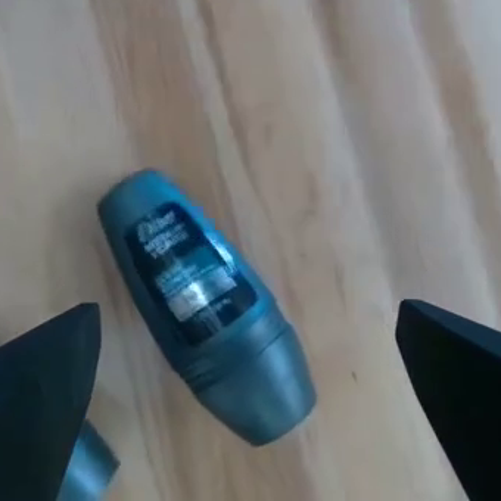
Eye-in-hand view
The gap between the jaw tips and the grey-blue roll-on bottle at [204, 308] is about 5.2 cm.
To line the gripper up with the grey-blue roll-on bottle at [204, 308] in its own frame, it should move 1.4 cm left and 2.3 cm down.
